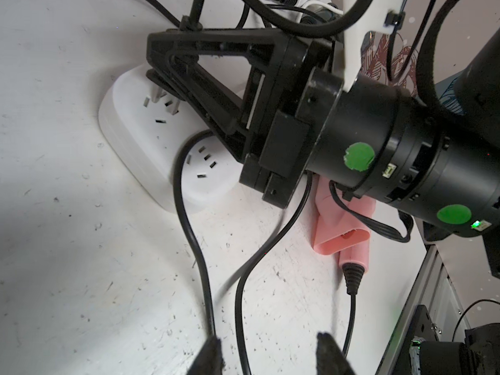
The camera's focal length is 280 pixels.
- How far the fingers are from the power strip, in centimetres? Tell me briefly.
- Distance from the fingertips to the power strip: 13.9 cm.
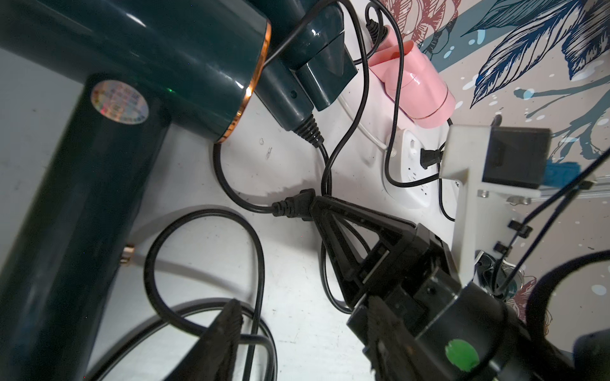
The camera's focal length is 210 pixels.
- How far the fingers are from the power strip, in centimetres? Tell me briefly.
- Distance from the fingertips to the power strip: 24.8 cm.
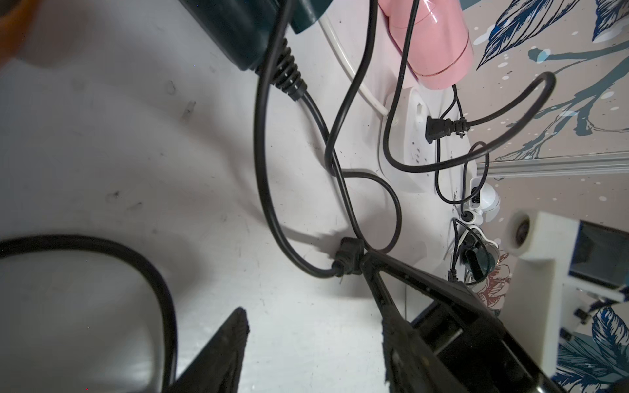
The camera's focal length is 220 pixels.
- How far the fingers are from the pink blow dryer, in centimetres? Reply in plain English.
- Distance from the fingertips to the pink blow dryer: 29.1 cm.
